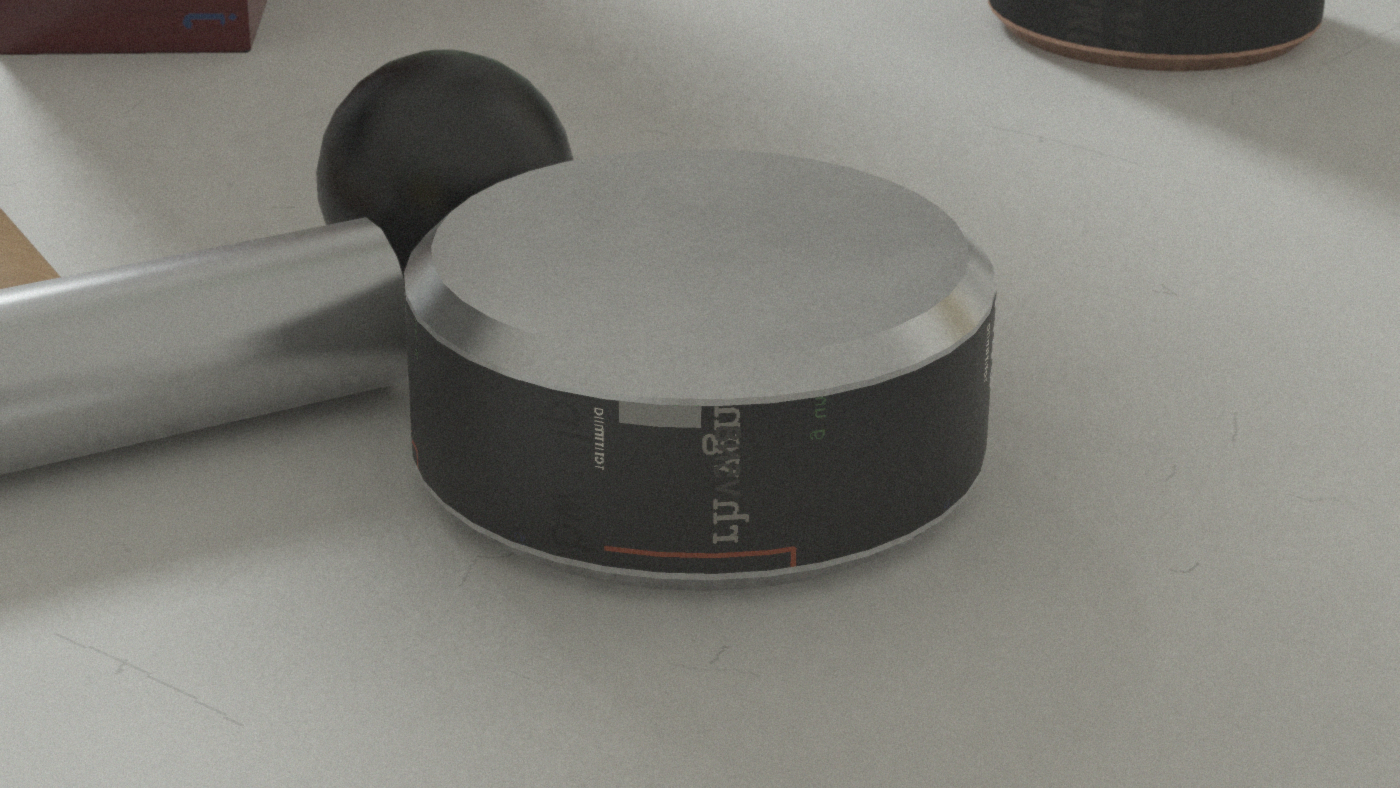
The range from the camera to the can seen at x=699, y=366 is 33 cm.
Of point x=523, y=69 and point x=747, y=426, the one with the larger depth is point x=523, y=69.
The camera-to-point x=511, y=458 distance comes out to 34 cm.
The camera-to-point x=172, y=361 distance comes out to 37 cm.
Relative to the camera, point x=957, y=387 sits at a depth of 35 cm.
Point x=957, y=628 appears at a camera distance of 34 cm.
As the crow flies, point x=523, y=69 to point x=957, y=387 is 22 cm.
